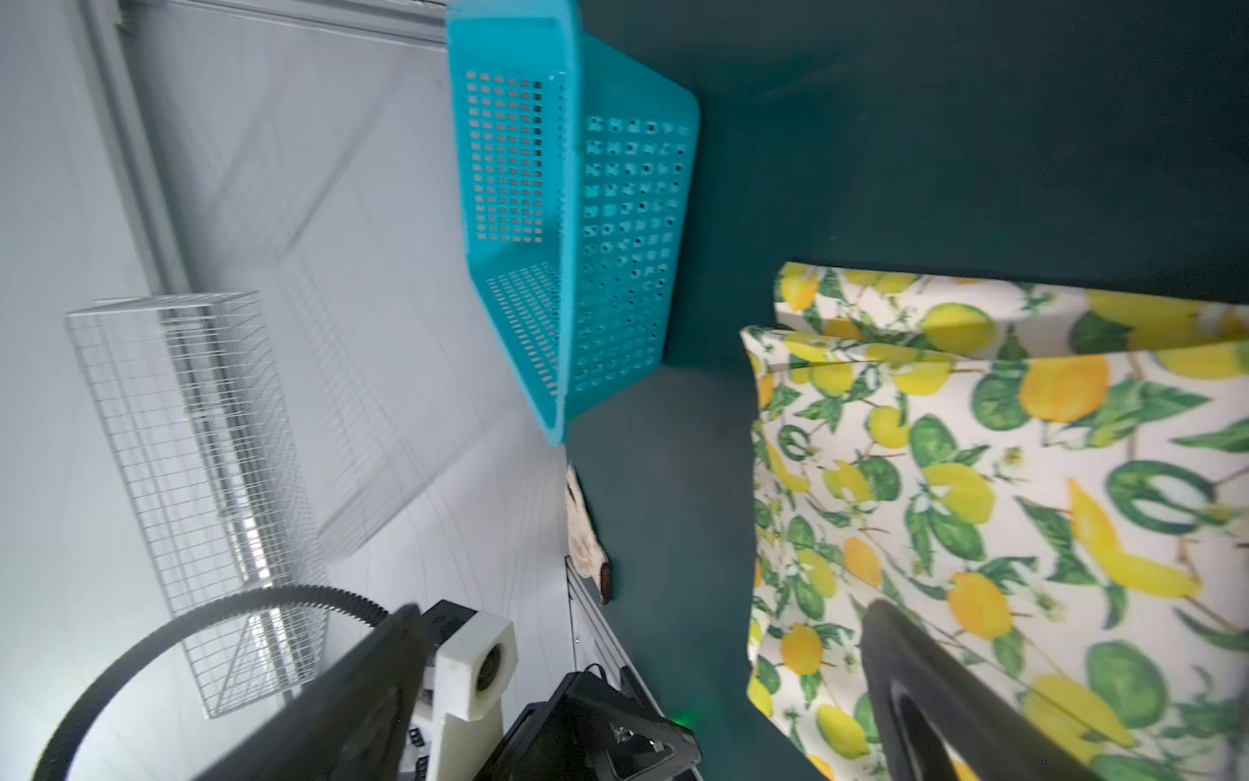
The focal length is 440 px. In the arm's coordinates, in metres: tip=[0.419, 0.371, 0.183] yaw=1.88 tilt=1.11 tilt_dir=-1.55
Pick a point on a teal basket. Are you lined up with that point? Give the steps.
Teal basket: pixel (580, 222)
Where the gripper would land if lowered vertically: (996, 480)
Error right in the image ~ -0.166 m
Error up in the image ~ 0.098 m
Image right, in the arm's axes = (cos(yaw), sin(yaw)) = (cos(1.88), sin(1.88)) = (-0.304, 0.953)
Image up, in the arm's axes = (-sin(yaw), cos(yaw)) = (-0.953, -0.304)
Move = error right * image right + error up * image up = -0.166 * (-0.304, 0.953) + 0.098 * (-0.953, -0.304) = (-0.043, -0.188) m
New position = tip + move = (0.419, 0.371) + (-0.043, -0.188) = (0.376, 0.183) m
Length of the move = sqrt((-0.043)**2 + (-0.188)**2) = 0.193 m
Lined up (within 0.02 m)? 0.193 >= 0.02, so no
